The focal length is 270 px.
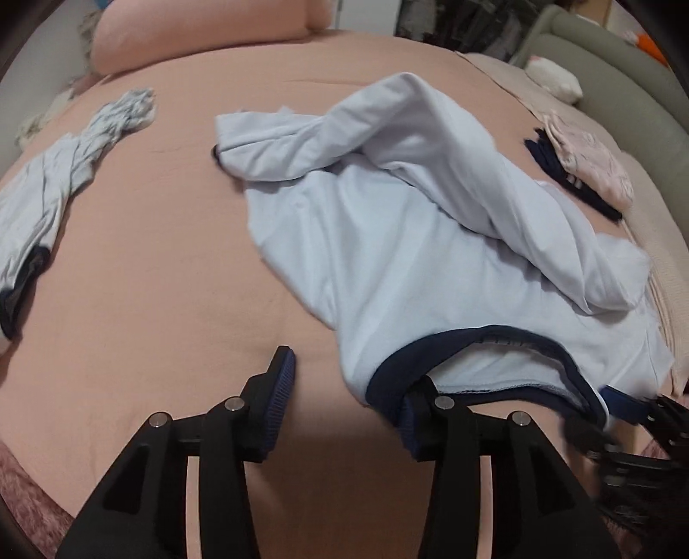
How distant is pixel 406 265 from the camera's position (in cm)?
12.7

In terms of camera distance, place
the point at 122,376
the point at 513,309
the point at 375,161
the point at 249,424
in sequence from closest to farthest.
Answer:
the point at 249,424 → the point at 122,376 → the point at 513,309 → the point at 375,161

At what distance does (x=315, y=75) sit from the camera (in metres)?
0.302

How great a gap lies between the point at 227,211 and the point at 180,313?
0.071 m

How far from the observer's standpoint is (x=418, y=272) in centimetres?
12.6

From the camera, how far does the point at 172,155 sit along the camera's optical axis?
18.1 cm

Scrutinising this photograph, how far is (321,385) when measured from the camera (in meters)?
0.109

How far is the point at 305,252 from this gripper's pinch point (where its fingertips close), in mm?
54

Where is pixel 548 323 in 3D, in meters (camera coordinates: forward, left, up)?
(0.126, -0.132, -0.024)

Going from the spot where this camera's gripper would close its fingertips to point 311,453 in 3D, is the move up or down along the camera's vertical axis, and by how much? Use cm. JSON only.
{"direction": "down", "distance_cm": 3.5}

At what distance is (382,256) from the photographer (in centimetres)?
12.8

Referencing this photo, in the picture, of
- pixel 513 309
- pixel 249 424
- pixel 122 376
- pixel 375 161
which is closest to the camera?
pixel 249 424

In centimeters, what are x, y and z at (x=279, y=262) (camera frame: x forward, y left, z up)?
(13.1, 3.0, 1.2)

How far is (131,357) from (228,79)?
0.410 metres

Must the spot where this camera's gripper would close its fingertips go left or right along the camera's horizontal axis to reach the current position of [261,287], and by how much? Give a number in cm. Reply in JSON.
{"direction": "left", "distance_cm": 3.9}

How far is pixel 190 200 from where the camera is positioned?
15.4 cm

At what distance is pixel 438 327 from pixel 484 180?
0.083 meters

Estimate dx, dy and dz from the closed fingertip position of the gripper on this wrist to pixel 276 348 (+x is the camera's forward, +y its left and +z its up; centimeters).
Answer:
(-1.6, 2.8, 0.6)

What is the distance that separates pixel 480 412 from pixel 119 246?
0.782 feet

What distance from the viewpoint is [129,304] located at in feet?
0.371

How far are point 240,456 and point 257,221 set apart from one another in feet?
0.402

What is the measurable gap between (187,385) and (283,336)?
52mm

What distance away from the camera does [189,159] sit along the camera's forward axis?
17.7 cm

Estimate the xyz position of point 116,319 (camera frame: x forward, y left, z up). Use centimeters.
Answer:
(10.8, 12.5, -1.9)

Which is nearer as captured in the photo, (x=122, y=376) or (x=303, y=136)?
(x=122, y=376)

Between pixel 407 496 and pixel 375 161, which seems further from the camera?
pixel 375 161

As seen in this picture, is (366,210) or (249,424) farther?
(366,210)
